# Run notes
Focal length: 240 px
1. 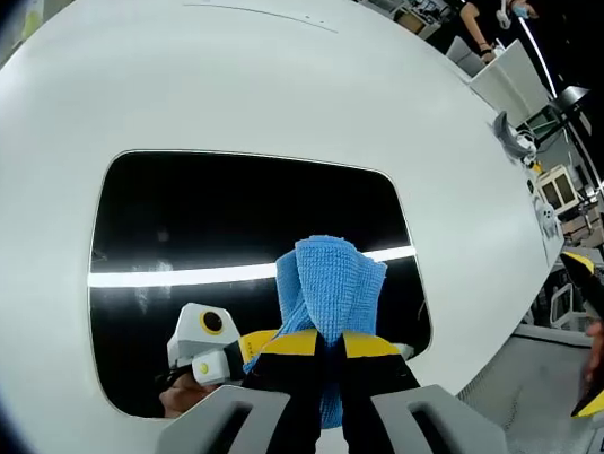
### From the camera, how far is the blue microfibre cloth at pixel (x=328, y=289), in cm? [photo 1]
About 11.6 centimeters

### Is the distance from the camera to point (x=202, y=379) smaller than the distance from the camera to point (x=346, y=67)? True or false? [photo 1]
True

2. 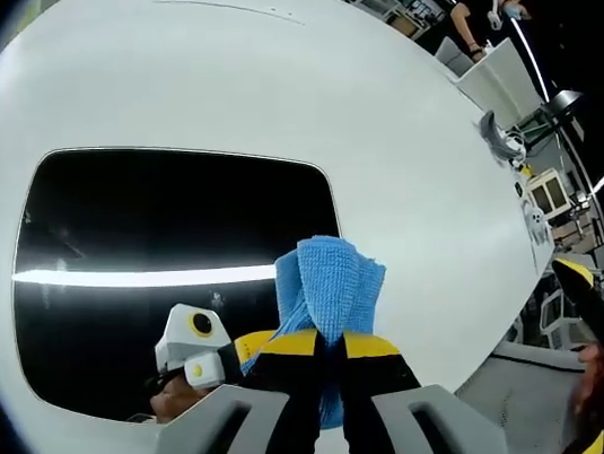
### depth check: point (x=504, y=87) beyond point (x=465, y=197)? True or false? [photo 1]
True

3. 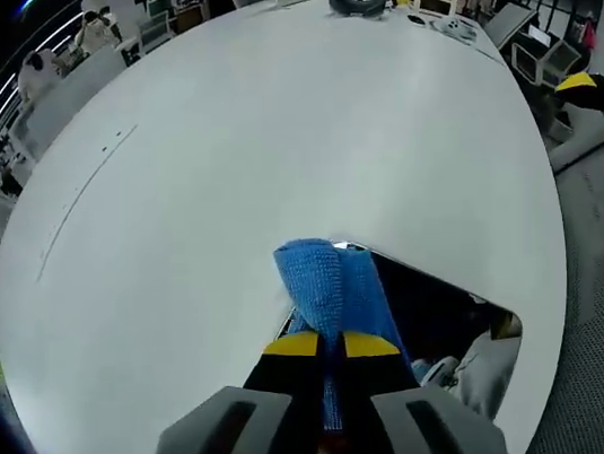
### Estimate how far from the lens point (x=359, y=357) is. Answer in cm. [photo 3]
About 8.5 centimeters

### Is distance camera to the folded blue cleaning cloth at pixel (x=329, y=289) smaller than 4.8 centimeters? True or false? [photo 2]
False

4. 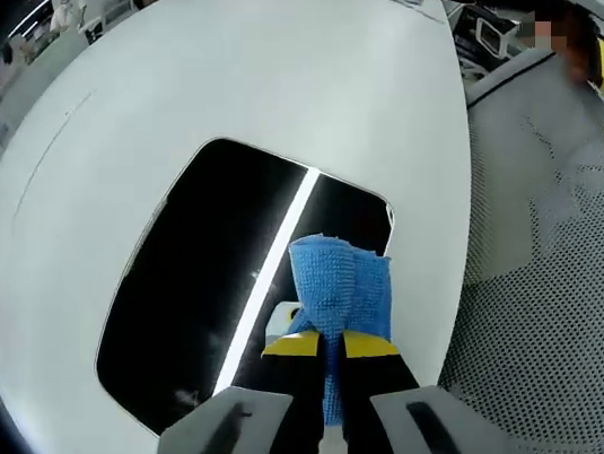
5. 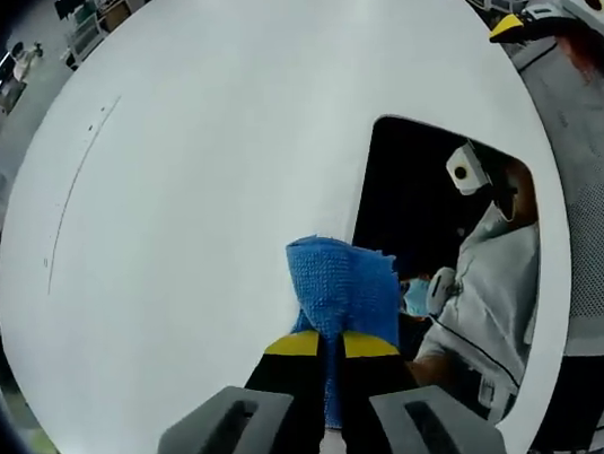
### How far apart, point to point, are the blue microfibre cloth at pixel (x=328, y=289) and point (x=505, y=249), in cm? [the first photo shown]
About 35.8 centimeters

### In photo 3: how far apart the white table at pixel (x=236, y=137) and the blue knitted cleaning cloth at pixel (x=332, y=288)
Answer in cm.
About 18.8 centimeters

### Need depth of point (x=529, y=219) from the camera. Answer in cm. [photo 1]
About 43.7 centimeters

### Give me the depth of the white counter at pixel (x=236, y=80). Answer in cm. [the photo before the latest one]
About 22.4 centimeters

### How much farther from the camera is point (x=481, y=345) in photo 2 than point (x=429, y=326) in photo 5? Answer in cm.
7.2 centimeters

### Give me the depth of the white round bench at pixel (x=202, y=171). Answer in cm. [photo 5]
About 17.7 centimeters

